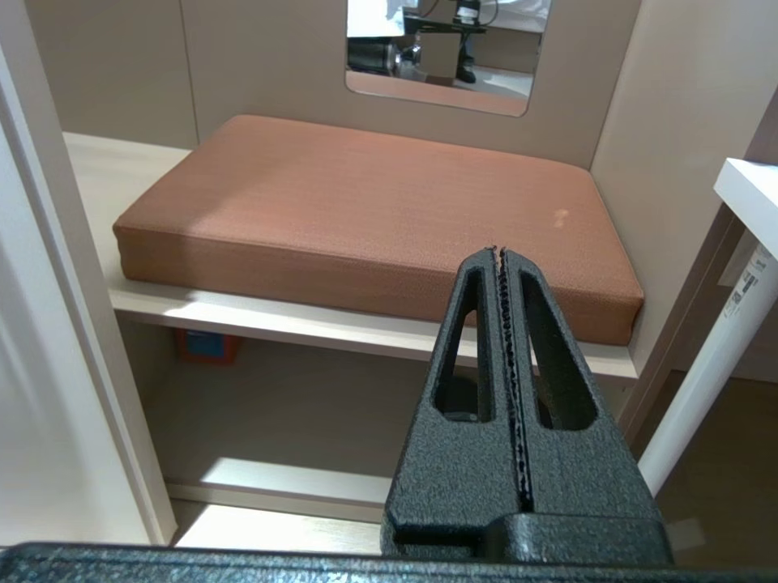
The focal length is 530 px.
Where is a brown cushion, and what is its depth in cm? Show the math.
Pixel: (379, 195)
Endpoints: (148, 189), (632, 267)
Size in the image = √((632 − 148)² + (267 − 189)²) = 490 px
Actual size ≈ 66.9 cm
Depth = focal length × actual size ÷ size in the image = 530 × 66.9 ÷ 490 = 72.4 cm
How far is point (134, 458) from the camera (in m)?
0.683
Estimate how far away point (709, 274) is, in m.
0.584
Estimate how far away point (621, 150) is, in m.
0.862
